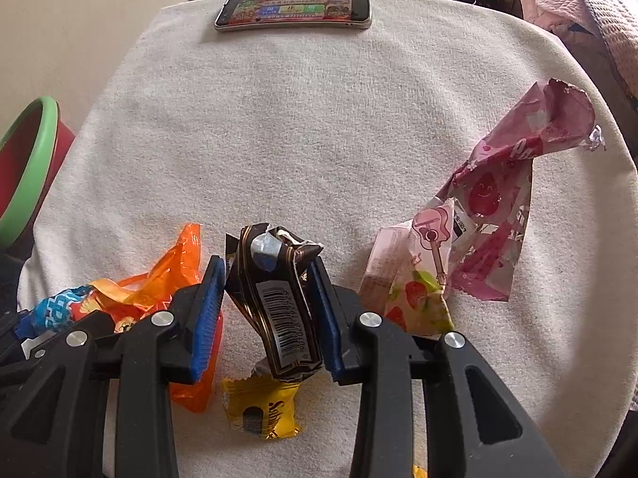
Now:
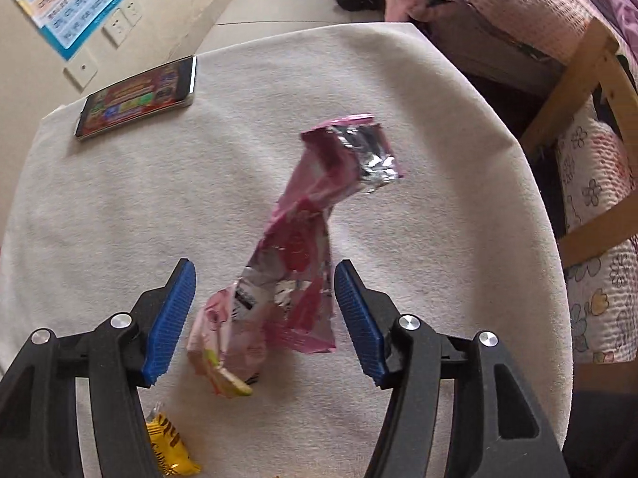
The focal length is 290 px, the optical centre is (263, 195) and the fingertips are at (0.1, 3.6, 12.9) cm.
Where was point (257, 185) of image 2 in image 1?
[444, 122]
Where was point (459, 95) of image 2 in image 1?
[601, 114]
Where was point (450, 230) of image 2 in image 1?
[583, 223]
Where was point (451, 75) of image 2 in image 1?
[596, 94]
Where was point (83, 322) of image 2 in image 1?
[189, 222]
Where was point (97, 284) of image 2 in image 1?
[225, 180]
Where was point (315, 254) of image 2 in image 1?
[511, 199]
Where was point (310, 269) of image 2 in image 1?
[499, 214]
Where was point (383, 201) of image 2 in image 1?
[542, 177]
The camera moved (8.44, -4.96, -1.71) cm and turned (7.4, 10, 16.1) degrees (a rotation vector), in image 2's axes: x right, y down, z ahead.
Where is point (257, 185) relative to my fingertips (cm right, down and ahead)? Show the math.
Same point in image 1: (444, 122)
Lens distortion: too large to triangulate
Estimated depth: about 21.3 cm
Right of the camera = (x - centre x) * depth / focal length = (257 - 263) * 21.3 / 290 = -0.4 cm
Down from the camera = (y - centre y) * depth / focal length = (185 - 195) * 21.3 / 290 = -0.7 cm
From the fingertips = (right, down, depth) - fingertips = (-0.4, -0.7, 21.3) - (0.1, 3.6, 12.9) = (-0.5, -4.3, 8.4) cm
Is that point where the fingertips would close? no
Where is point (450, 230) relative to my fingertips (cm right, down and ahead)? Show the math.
Same point in image 1: (583, 223)
Lens distortion: too large to triangulate
Estimated depth: about 16.5 cm
Right of the camera: about 12.6 cm
Down from the camera: about 2.4 cm
From the fingertips = (right, down, depth) - fingertips = (12.6, 2.4, 16.5) - (0.1, 3.6, 12.9) = (12.5, -1.2, 3.6) cm
Is that point where the fingertips would close? no
